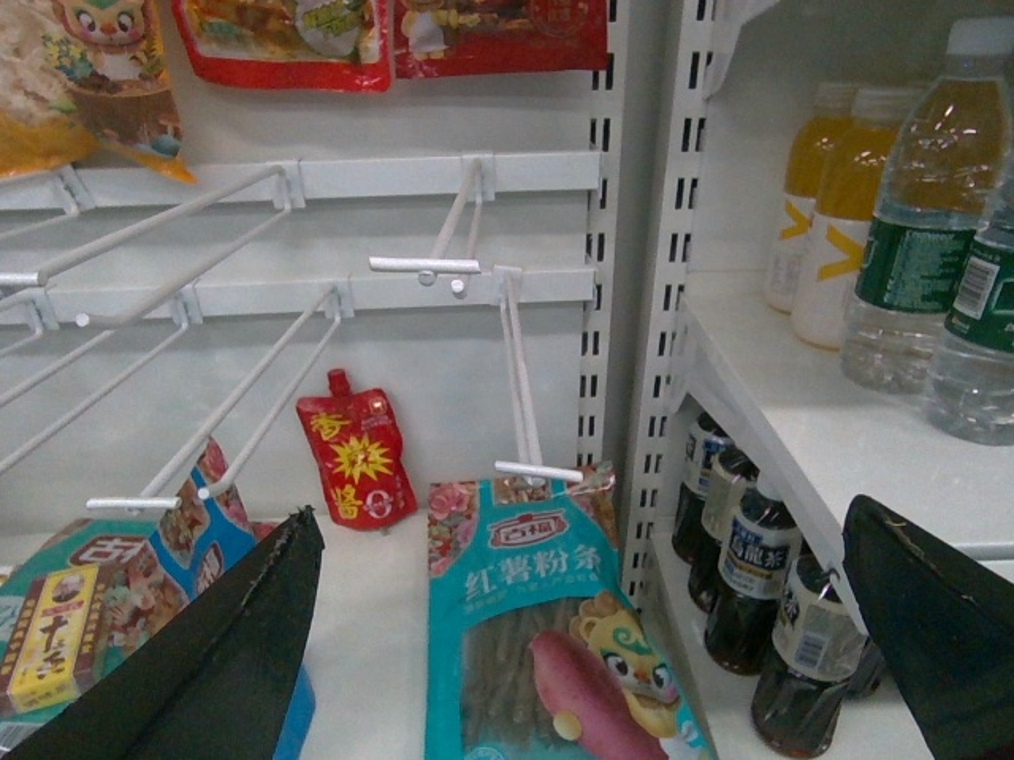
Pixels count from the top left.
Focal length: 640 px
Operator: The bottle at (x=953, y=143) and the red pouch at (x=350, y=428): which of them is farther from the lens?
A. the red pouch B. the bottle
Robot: A
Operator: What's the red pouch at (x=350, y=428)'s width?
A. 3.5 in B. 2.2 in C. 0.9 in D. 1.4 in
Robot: A
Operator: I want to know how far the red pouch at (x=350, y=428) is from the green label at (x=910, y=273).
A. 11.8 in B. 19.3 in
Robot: B
